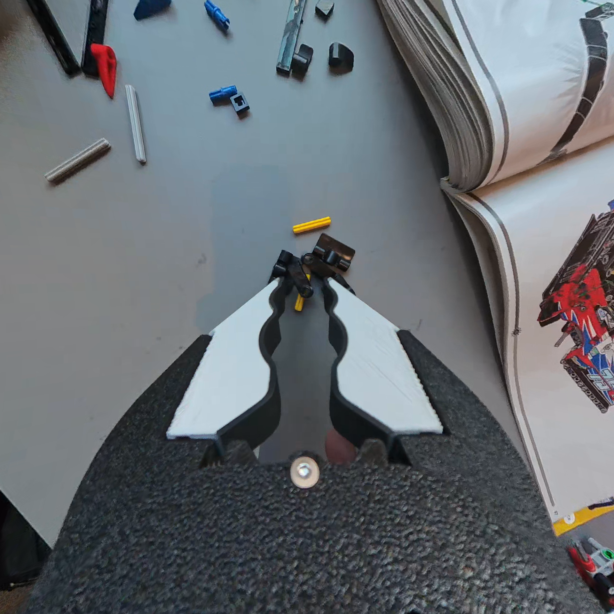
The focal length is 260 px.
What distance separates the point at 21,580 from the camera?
0.831 feet

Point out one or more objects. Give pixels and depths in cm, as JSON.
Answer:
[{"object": "open instruction book", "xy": [518, 139], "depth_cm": 11.7}, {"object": "small black assembly", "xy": [312, 267], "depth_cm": 15.5}, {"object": "loose yellow axle", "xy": [311, 225], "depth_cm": 15.5}]

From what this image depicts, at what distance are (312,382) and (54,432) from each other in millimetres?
165

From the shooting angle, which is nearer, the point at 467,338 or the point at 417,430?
the point at 417,430

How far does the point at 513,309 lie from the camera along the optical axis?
14.7cm

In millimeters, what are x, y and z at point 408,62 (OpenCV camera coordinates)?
(57, -137, 145)

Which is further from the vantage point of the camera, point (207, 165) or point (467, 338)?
point (467, 338)

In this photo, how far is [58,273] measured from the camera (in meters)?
0.153

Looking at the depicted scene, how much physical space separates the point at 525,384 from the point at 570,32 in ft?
0.613

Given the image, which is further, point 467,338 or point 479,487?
point 467,338

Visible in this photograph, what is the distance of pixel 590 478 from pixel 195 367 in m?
0.286

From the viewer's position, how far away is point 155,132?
0.488ft

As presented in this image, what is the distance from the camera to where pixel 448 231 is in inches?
6.51

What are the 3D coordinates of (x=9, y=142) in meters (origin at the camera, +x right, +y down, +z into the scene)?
(-0.167, -0.092, 0.144)

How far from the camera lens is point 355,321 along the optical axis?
0.332 ft

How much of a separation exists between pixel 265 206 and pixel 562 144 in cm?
15.5

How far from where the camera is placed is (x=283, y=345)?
16.6 centimetres

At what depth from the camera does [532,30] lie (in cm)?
11.5
